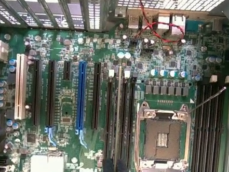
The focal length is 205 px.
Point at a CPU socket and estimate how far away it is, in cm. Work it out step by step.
Location: (162, 138)
Edges: (160, 171), (164, 110)
Span in the image = sqrt((164 - 160)^2 + (171 - 110)^2) = 61 px
True span ≈ 8.5 cm
Depth = focal length * true span / span in the image = 205 * 8.5 / 61 = 28.6 cm
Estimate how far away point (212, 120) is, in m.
0.28
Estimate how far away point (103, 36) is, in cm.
27.6
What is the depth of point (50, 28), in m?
0.27
